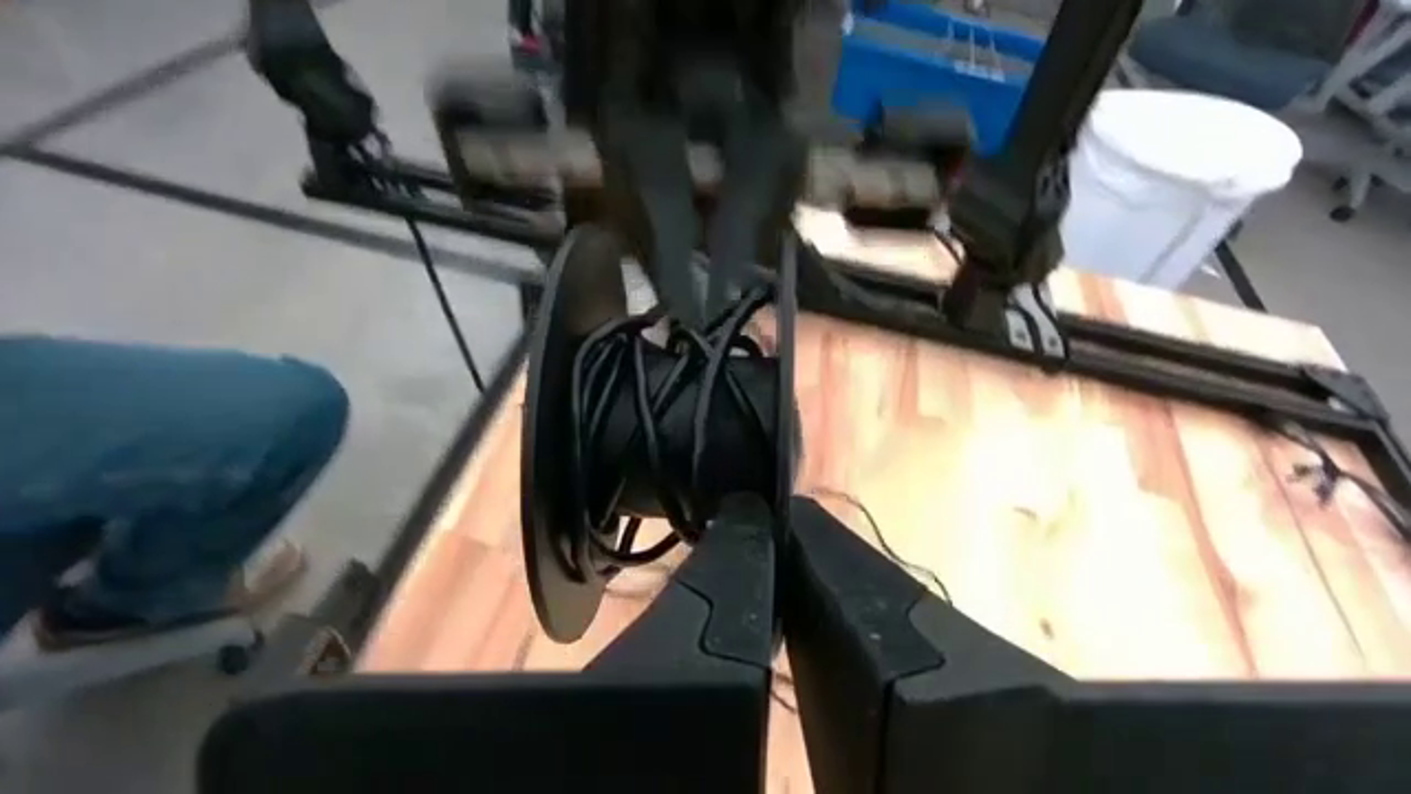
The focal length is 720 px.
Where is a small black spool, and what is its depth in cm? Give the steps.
Pixel: (658, 422)
Opposite edges: (523, 430), (798, 445)
Apparent span = sqrt((798 - 523)**2 + (445 - 430)**2) = 275 px
Physical span ~ 4.2 cm
Distance = focal length * physical span / apparent span = 720 * 4.2 / 275 = 11.0 cm
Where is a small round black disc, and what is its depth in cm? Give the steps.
Pixel: (585, 296)
Opposite edges: (553, 638), (586, 227)
Apparent span = sqrt((586 - 553)**2 + (638 - 227)**2) = 412 px
Physical span ~ 7.3 cm
Distance = focal length * physical span / apparent span = 720 * 7.3 / 412 = 12.8 cm
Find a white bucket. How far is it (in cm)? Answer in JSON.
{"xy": [1182, 155], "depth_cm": 150.2}
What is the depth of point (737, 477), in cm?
11.5
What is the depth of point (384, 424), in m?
1.47
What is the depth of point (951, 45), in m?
1.92
